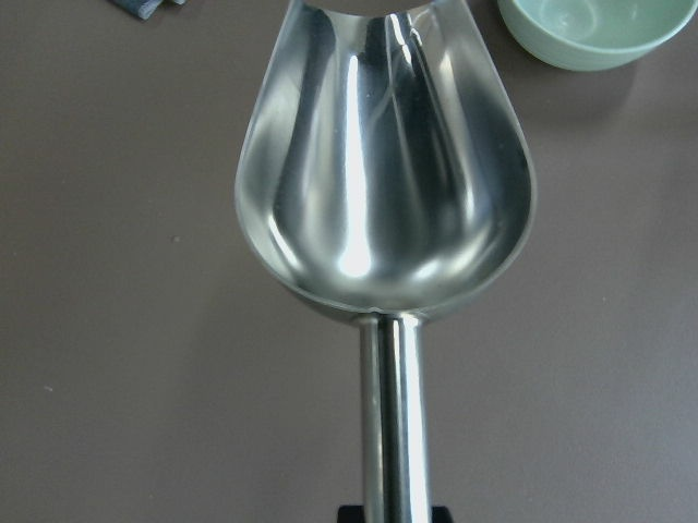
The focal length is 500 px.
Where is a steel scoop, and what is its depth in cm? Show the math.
Location: (384, 184)
Edges: (263, 261), (509, 261)
Size in pixels = 509 − 263 = 246 px
Actual size ≈ 8.2 cm
Depth = focal length × actual size ÷ size in pixels = 500 × 8.2 ÷ 246 = 16.7 cm
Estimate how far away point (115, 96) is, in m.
0.37
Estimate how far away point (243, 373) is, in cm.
32.7
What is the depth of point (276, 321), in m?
0.33
